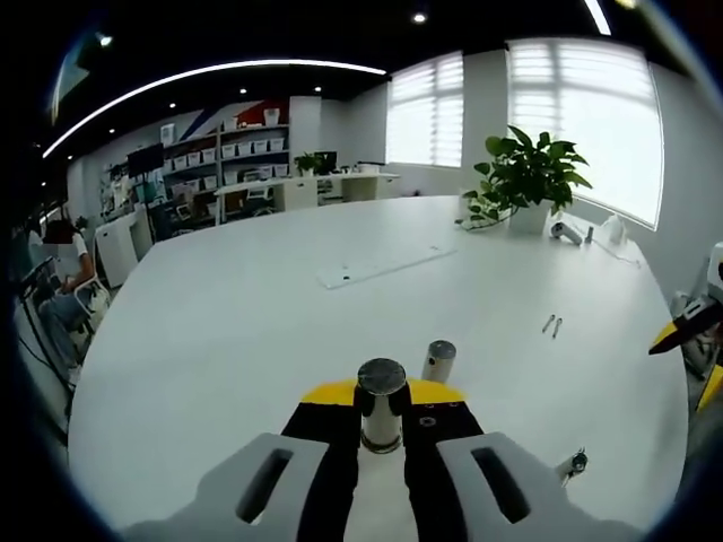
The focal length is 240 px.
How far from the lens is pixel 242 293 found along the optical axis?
1.058 feet

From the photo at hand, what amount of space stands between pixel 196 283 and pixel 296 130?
17.128 ft

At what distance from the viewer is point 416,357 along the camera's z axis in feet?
0.748

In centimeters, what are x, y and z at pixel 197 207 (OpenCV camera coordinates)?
(-345.9, -131.8, 350.8)

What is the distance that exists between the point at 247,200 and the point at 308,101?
8.712 ft

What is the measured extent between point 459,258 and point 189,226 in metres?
4.653

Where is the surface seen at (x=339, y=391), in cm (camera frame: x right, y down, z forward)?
(-1.6, 4.9, 9.2)

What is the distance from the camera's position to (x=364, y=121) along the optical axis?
13.849ft

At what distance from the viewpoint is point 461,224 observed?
692 millimetres

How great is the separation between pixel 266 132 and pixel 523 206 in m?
5.148

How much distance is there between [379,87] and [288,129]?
80.46 inches

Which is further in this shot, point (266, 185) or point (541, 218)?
point (266, 185)

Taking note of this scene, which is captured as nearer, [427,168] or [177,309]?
[177,309]

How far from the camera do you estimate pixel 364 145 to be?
440.6 cm

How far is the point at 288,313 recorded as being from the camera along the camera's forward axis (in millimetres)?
286

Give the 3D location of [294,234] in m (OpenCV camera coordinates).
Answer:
(-0.210, -0.105, 0.578)

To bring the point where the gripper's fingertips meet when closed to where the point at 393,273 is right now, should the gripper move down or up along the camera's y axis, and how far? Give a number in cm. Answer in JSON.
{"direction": "up", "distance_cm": 6.2}

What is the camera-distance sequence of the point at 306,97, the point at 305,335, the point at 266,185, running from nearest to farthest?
the point at 305,335, the point at 266,185, the point at 306,97

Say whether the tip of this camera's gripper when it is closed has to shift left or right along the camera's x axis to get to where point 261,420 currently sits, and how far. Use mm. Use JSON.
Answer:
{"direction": "left", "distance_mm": 97}

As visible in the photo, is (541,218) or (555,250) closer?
(555,250)

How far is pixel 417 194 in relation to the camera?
3519 mm

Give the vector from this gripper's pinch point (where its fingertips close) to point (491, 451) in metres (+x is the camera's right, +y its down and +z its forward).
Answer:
(0.029, -0.008, -0.067)

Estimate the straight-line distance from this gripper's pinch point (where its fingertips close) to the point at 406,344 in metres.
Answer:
0.132

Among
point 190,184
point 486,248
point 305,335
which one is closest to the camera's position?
point 305,335

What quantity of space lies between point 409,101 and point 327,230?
378.3 cm

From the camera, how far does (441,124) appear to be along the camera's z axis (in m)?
2.795

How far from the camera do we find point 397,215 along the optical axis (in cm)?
77.5
